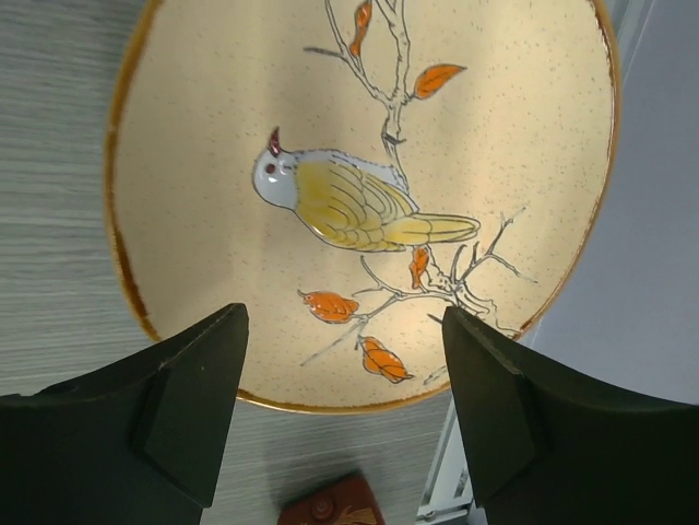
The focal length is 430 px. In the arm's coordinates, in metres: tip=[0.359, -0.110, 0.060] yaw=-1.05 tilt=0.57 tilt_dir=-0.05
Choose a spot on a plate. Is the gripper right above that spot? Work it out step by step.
Plate: pixel (347, 168)
Going straight down, the gripper lands at: (318, 275)
Error right in the image ≈ 0.012 m
Error up in the image ≈ 0.044 m
Image right, in the arm's axes = (cos(yaw), sin(yaw)) = (cos(-1.05), sin(-1.05)) = (0.498, -0.867)
Image up, in the arm's axes = (-sin(yaw), cos(yaw)) = (0.867, 0.498)
Move = error right * image right + error up * image up = 0.012 * (0.498, -0.867) + 0.044 * (0.867, 0.498) = (0.044, 0.012) m
Goal = tip + move = (0.359, -0.110) + (0.044, 0.012) = (0.403, -0.098) m
Distance to move = sqrt(0.044^2 + 0.012^2) = 0.046 m
Lined up (within 0.02 m)? 0.046 >= 0.02, so no
